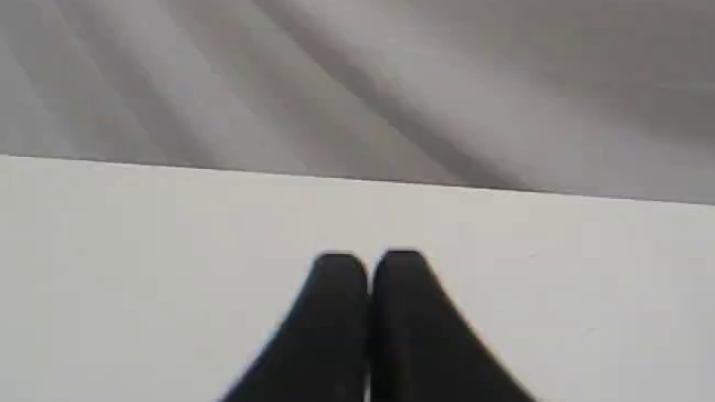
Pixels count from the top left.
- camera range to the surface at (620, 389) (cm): 50.4
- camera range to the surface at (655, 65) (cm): 117.3
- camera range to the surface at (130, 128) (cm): 126.4
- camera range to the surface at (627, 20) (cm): 114.6
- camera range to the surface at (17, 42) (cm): 123.7
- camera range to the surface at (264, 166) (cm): 127.1
